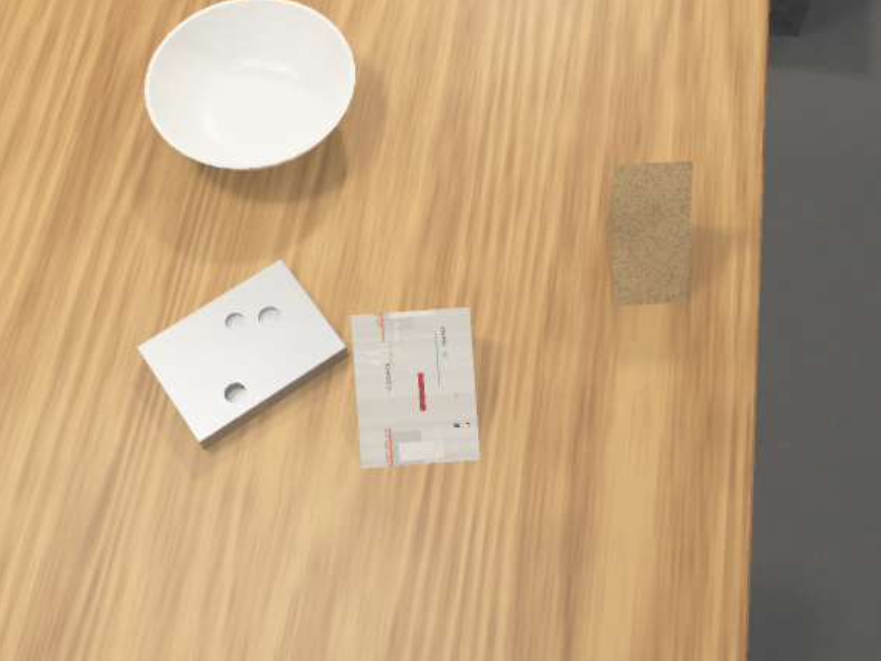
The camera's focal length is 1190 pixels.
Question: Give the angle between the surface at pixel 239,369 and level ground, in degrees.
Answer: 0

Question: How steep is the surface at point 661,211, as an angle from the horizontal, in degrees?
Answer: 53

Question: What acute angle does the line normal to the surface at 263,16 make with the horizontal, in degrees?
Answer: 30

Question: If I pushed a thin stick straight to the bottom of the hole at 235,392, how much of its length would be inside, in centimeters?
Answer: 1

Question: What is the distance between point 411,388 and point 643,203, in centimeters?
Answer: 19

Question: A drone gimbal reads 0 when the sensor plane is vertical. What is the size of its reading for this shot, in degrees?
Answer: 66

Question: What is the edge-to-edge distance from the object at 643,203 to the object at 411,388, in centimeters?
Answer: 10

